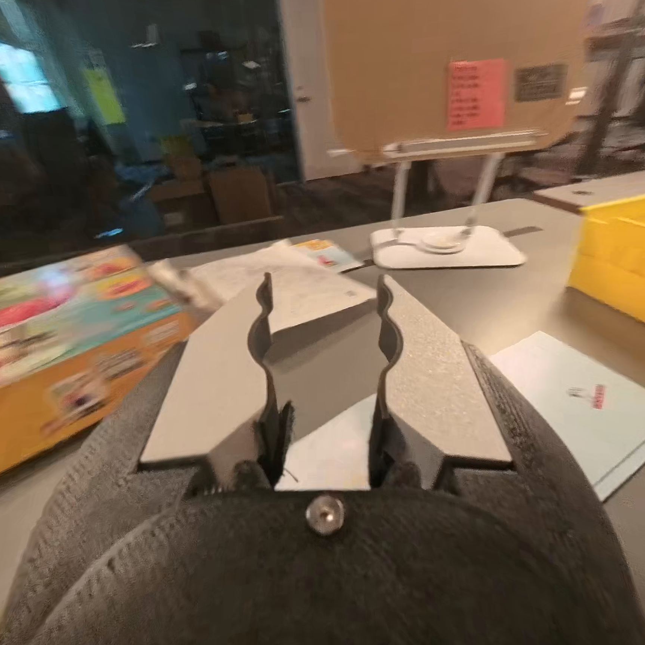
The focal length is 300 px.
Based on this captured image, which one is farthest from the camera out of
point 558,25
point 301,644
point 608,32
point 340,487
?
point 608,32

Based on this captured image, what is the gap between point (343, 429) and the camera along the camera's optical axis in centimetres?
25.8

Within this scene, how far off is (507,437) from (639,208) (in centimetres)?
49.2

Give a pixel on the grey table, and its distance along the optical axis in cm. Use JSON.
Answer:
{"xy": [476, 299], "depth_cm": 38.9}

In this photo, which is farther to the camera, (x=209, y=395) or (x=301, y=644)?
(x=209, y=395)

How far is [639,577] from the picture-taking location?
6.73 inches

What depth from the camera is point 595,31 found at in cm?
151.4

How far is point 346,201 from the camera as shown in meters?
3.04

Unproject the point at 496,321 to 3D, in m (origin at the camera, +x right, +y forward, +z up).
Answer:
(0.204, 0.350, 0.002)

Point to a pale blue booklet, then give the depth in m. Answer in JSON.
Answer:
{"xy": [577, 408], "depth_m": 0.253}

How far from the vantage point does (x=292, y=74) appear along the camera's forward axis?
324.7cm

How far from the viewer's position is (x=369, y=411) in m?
0.27

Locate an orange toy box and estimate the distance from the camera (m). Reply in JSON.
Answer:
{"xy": [66, 357], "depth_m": 0.255}

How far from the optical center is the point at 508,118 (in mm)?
404

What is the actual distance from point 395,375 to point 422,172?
3236mm

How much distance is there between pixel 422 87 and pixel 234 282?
1.165ft

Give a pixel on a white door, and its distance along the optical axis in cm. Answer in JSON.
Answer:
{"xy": [300, 65], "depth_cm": 322.5}

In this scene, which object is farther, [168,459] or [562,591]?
[168,459]

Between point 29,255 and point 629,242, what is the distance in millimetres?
3512

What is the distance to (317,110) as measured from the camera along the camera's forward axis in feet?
11.53

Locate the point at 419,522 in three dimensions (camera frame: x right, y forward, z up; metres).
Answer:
(0.016, 0.050, -0.032)
